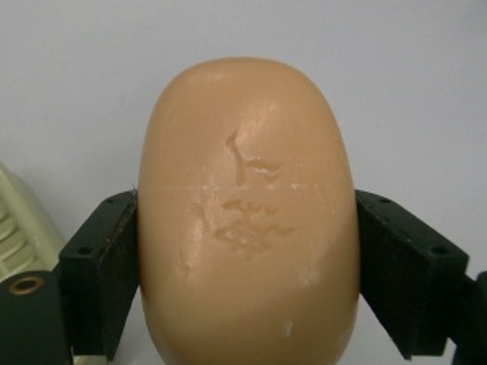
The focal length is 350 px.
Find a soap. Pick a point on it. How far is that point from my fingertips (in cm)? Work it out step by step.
Where the fingertips would meet: at (236, 218), depth ≈ 11.4 cm
Soap: at (247, 231), depth ≈ 7.7 cm
Forward = object depth − fingertip depth = 7.7 − 11.4 = -3.7 cm
Right of the fingertips ≈ -0.1 cm
Down from the fingertips ≈ 0.0 cm
Distance = √(forward² + right² + down²) = √((-3.7)² + (-0.1)² + 0.0²) = 3.7 cm
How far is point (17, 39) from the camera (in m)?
0.240
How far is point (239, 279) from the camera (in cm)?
7.5
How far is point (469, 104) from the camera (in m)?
0.211
